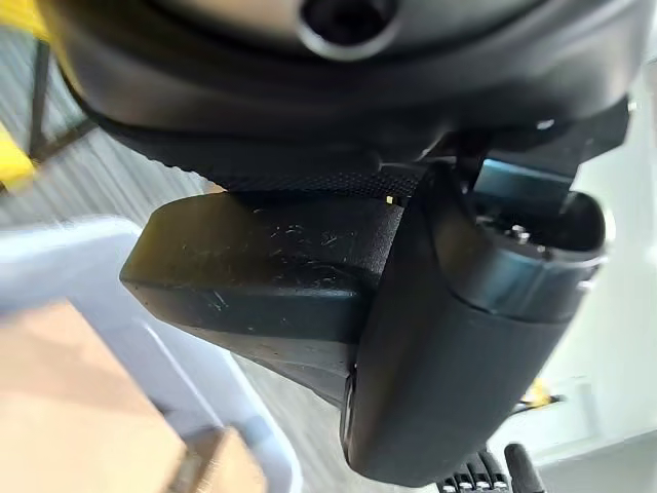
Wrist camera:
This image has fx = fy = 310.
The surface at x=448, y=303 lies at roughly 6.8 centimeters from the camera.
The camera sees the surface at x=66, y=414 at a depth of 34.8 centimeters.
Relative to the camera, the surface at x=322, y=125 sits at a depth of 6.1 centimeters.
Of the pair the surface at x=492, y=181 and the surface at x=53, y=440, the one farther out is the surface at x=53, y=440.
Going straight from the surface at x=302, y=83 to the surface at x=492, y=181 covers 4.1 centimeters.
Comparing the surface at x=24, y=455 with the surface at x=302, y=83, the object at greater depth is the surface at x=24, y=455.
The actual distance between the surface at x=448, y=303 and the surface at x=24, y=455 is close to 45.1 centimeters.
